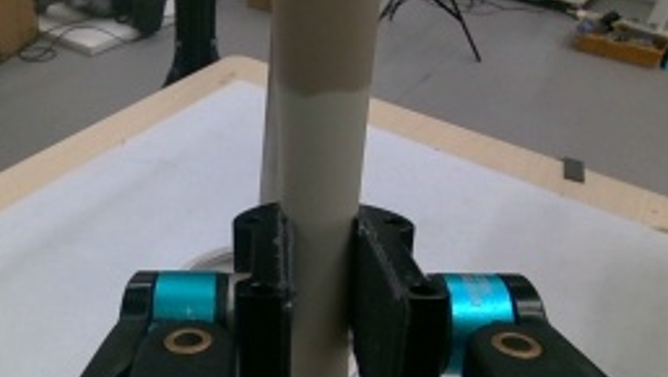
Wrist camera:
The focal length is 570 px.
Operator: Identify the one closer to the camera: the spatula handle at column 318, row 71 or the point at column 118, row 19. Reply in plain English.
Robot: The spatula handle at column 318, row 71 is closer to the camera.
Operator: How far off is the point at column 37, row 50 from whoever took this picture, in metres? Reply in plain English.
Robot: 2.2 m.
Operator: The point at column 211, row 133 — depth, in metres? Reply in plain English.
Robot: It's 0.6 m away.
Operator: Tell me if the point at column 536, row 22 is farther away than the point at column 84, row 256. Yes or no?
Robot: yes
Operator: Which is the closer of the two, the point at column 37, row 193 or the point at column 146, row 1? Reply in plain English.
Robot: The point at column 37, row 193 is in front.
